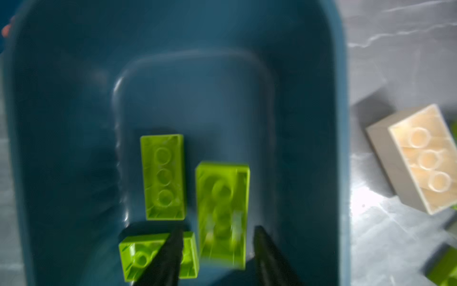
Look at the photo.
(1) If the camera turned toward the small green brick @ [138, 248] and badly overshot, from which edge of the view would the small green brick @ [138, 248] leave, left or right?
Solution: Right
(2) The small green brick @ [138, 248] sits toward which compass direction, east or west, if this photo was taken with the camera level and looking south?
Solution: East
